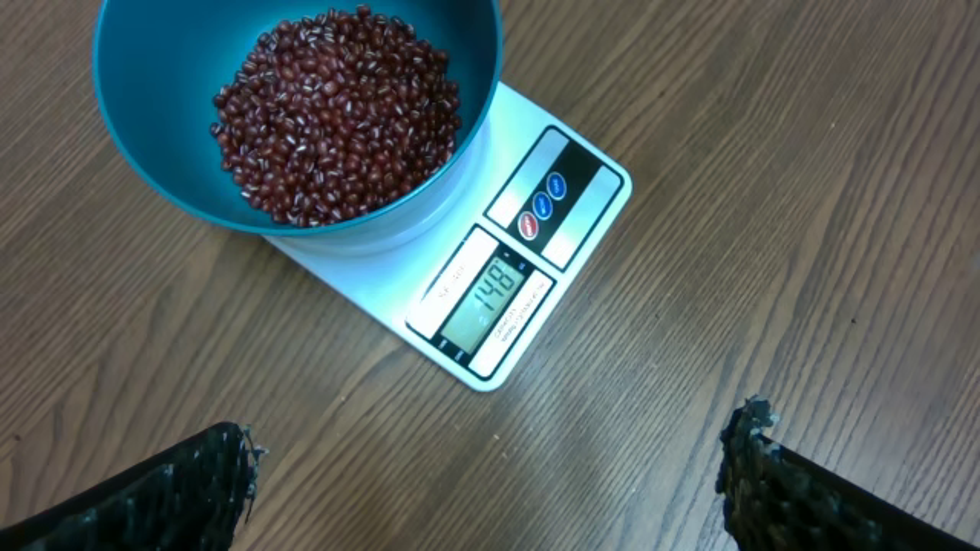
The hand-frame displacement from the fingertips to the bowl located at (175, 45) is 0.149 meters to the left, 0.068 meters up and 0.185 meters forward.
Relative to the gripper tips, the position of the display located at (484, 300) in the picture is higher.
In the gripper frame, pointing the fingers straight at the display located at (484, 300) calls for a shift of 0.004 meters to the left and 0.058 meters down.
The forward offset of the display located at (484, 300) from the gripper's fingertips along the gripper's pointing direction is 0.166 meters.
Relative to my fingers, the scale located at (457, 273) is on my left.
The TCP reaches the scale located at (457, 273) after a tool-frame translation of 0.019 meters to the left, 0.045 meters down and 0.172 meters forward.
